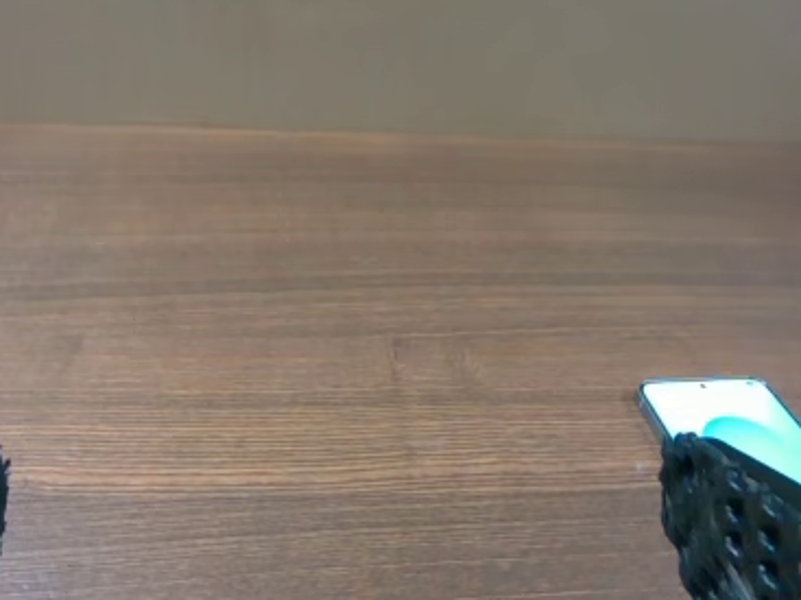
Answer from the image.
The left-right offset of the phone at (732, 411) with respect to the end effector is nineteen centimetres right.
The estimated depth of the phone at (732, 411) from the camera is thirty-four centimetres.
